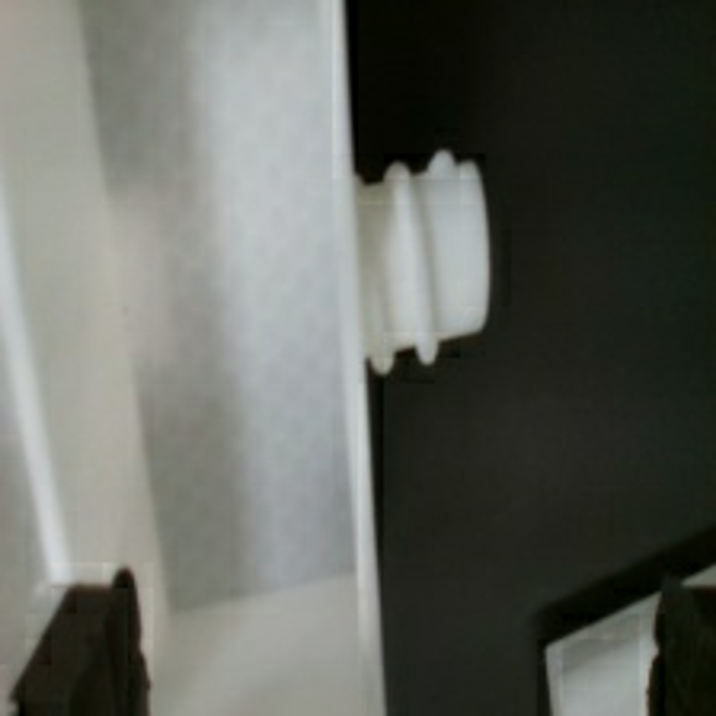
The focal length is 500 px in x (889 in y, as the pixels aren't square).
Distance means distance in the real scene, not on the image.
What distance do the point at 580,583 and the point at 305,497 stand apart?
0.088 metres

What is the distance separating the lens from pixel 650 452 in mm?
153

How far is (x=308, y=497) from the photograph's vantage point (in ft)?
0.493

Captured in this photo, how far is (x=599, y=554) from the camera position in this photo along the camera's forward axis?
0.158 meters

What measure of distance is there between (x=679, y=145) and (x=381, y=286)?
3.66 inches

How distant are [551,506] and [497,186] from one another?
5.9 centimetres

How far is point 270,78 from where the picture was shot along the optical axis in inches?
5.10

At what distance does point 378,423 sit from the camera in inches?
5.81

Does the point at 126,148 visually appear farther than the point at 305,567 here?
No

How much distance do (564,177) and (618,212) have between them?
1.7 centimetres

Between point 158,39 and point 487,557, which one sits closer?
point 158,39

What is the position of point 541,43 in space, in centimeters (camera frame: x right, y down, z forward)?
(4.6, -4.5, 13.1)

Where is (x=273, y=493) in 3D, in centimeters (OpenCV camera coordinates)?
(-2.7, 2.4, 14.9)

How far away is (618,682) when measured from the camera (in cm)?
16.1

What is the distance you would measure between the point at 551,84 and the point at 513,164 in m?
0.015

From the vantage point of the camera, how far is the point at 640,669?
0.159 m

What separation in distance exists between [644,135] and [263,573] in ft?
0.422

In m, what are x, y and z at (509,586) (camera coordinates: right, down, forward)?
(0.046, 0.041, 0.159)

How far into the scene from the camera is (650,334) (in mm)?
147

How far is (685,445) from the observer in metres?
0.153
